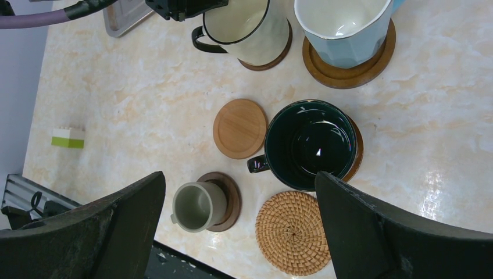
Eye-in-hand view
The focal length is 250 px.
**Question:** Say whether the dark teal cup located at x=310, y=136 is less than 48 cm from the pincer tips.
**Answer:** Yes

